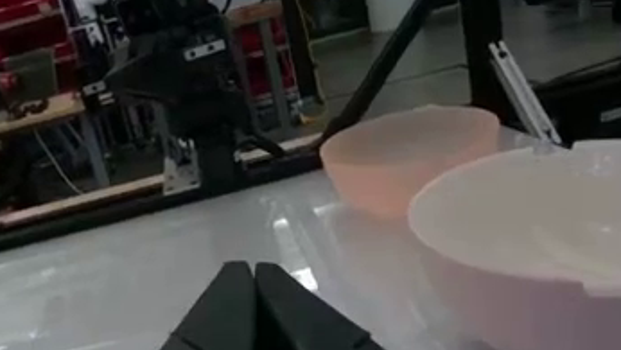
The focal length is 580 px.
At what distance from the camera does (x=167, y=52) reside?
1.860 feet

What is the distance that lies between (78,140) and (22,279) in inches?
93.87

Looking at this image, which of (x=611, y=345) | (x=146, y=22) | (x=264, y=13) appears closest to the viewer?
(x=611, y=345)

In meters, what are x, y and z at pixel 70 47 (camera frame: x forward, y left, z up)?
(2.998, 1.295, 0.693)

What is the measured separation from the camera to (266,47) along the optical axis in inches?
118.33

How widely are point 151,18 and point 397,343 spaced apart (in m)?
0.392

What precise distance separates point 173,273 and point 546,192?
325mm

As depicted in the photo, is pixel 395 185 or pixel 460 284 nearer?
pixel 460 284

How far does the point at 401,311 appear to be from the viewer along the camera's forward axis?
43.6 centimetres

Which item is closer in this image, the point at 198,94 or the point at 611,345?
the point at 611,345

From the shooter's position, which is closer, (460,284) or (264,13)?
(460,284)

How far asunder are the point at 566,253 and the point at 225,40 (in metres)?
0.356

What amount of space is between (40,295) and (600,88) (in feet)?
2.305

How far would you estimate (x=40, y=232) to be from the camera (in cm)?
67.4

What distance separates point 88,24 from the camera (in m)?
2.312

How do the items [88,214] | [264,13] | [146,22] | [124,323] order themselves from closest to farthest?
[124,323], [146,22], [88,214], [264,13]

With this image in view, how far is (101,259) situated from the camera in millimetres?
603

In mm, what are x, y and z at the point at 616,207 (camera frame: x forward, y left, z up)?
(391, -185, -20)

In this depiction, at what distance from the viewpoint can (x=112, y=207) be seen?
28.17 inches

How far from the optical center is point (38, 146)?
8.939 feet

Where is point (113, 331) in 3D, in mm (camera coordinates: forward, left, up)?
(466, 165, -132)

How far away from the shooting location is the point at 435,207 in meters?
0.386

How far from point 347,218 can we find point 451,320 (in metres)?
0.197
